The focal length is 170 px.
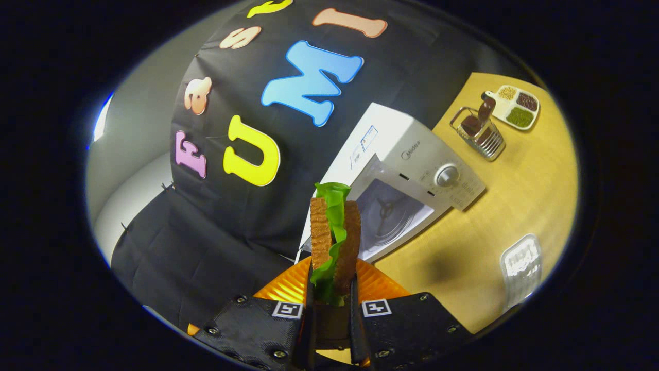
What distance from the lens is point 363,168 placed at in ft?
0.810

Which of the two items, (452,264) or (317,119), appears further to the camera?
(317,119)

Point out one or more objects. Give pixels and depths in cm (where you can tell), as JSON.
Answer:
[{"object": "clear tray", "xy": [520, 263]}, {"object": "table", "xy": [515, 206]}, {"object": "white microwave", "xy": [412, 159], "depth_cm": 20.5}]

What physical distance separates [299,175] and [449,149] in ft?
1.808

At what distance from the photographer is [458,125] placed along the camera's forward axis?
1.153 feet

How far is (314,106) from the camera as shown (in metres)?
0.500

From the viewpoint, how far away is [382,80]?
1.357ft

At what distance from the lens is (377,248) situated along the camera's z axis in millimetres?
443

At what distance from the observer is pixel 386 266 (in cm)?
42.0

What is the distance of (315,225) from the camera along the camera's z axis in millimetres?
117

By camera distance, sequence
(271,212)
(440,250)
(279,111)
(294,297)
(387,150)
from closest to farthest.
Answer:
(294,297) → (387,150) → (440,250) → (279,111) → (271,212)

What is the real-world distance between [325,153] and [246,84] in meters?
0.462

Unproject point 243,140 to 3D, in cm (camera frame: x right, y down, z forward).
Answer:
(-36.0, -22.6, 58.8)

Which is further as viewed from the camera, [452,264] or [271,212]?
[271,212]

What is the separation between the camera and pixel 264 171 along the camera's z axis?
65.0cm

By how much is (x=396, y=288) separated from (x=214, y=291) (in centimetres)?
124.2

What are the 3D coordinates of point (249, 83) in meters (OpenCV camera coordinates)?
(-0.313, -0.465, 0.453)

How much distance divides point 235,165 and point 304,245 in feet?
1.744
